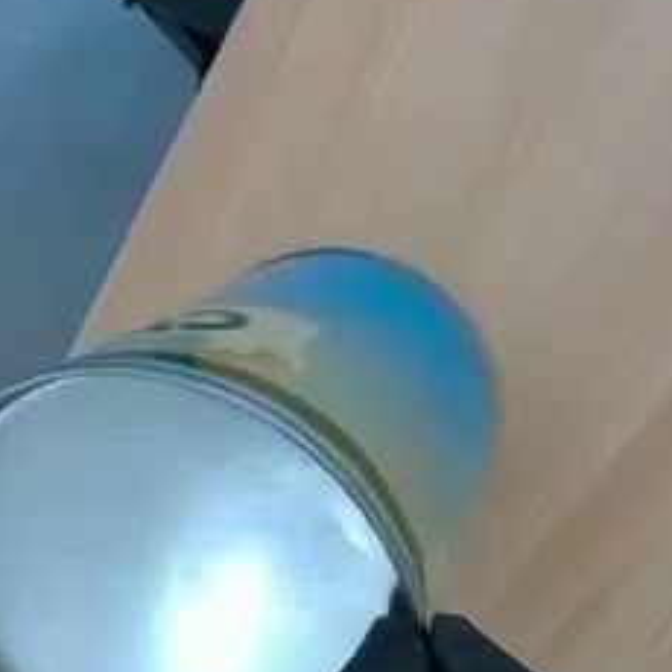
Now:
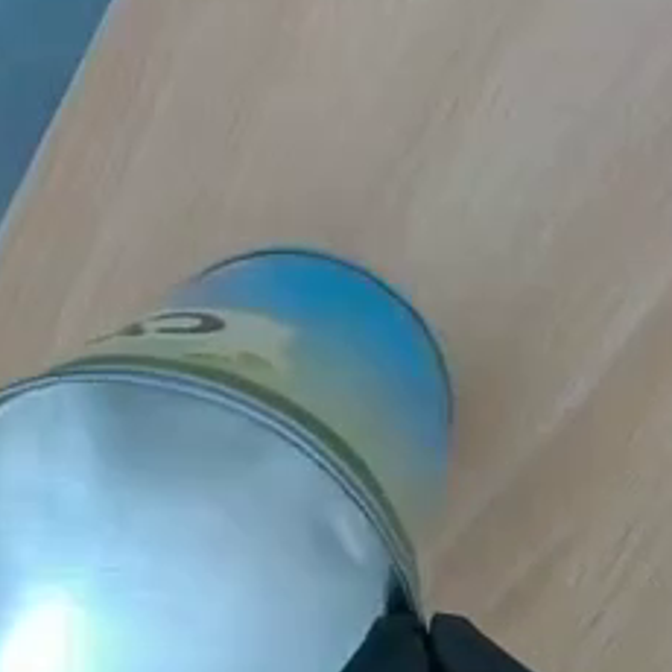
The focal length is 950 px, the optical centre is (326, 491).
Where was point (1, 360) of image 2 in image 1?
hidden
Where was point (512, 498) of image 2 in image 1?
[576, 521]
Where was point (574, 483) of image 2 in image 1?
[633, 506]
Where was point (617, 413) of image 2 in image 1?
out of view
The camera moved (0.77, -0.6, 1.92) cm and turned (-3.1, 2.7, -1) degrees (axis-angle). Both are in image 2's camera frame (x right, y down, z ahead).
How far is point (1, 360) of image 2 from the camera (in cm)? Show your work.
Match in image 1: hidden, so can't triangulate
Estimated depth: about 22.1 cm
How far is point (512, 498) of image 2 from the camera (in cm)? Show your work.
Match in image 1: (576, 521)
Lens distortion: small
Without the rotation = (576, 521) rotated by (3.1, -2.7, 1) degrees = (528, 473)
Parallax in y = 473 - 498 = -25 px
Pixels from centre = 473 - 491 = -18 px
Depth = (focal length * move down - pixels from centre * move ahead) / parallax = (950 * (-0.6) - (-18) * 1.92) / (-25) = (-570 - (-34.56)) / (-25) = -535.44 / (-25) = 21.4 cm
